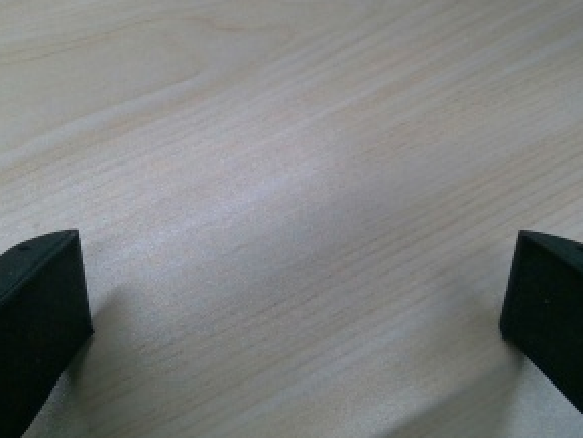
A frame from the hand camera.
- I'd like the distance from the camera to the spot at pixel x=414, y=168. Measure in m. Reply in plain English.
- The spot at pixel x=414, y=168 has a depth from the camera of 0.139 m.
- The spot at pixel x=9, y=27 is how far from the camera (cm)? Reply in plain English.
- The spot at pixel x=9, y=27 is at a depth of 15.8 cm.
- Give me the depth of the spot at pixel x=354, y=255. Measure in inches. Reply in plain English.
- The range from the camera to the spot at pixel x=354, y=255 is 4.8 in.
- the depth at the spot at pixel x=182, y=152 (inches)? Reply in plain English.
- The depth of the spot at pixel x=182, y=152 is 5.3 in.
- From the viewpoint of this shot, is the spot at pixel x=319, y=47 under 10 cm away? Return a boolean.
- false
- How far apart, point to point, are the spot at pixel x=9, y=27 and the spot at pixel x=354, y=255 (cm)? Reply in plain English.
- The spot at pixel x=354, y=255 lies at a distance from the spot at pixel x=9, y=27 of about 15.3 cm.
